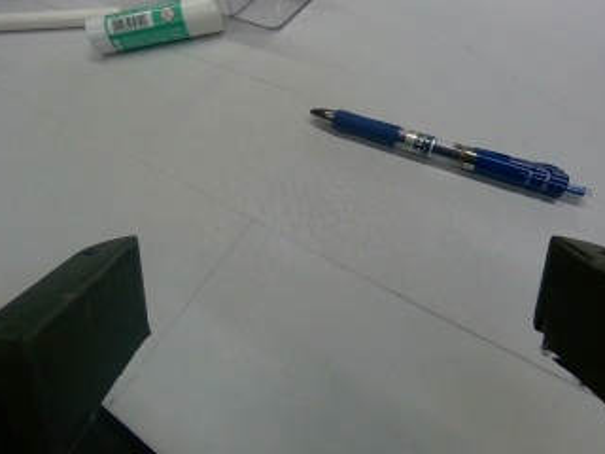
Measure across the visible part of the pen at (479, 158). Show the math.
True span ≈ 14.5 cm
Edges: (321, 110), (587, 192)
Span in the image = √((587 - 321)² + (192 - 110)²) = 278 px
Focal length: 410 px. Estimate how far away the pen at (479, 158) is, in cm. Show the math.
Depth = focal length × true span / span in the image = 410 × 14.5 / 278 = 21.4 cm
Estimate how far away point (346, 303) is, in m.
0.19
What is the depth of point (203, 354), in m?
0.19
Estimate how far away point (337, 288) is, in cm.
19.5
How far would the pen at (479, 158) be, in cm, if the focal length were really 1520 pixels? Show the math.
Depth = focal length × true span / span in the image = 1520 × 14.5 / 278 = 79.3 cm
